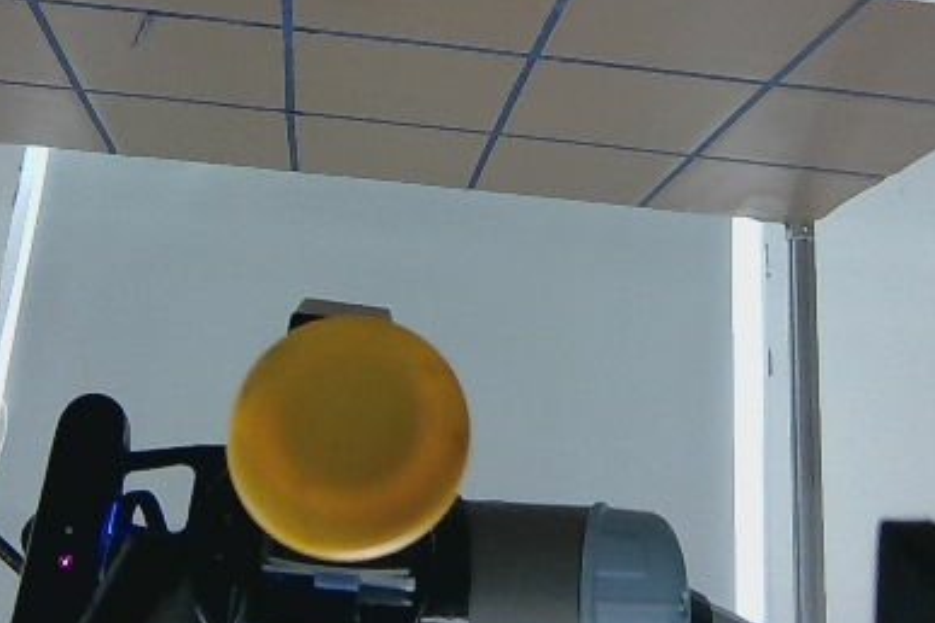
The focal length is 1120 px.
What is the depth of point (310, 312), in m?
0.292
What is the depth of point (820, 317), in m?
1.561
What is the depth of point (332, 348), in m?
0.195
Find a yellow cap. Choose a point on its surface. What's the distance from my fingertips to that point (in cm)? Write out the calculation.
Where the fingertips would meet: pixel (527, 551), depth: about 16.0 cm
Yellow cap: pixel (346, 455), depth: about 18.7 cm
Forward = object depth - fingertip depth = 18.7 - 16.0 = 2.7 cm
Right of the fingertips: about -2.8 cm
Down from the fingertips: about -0.6 cm
Total distance = sqrt(forward^2 + right^2 + down^2) = sqrt(2.7^2 + (-2.8)^2 + (-0.6)^2) = 3.9 cm
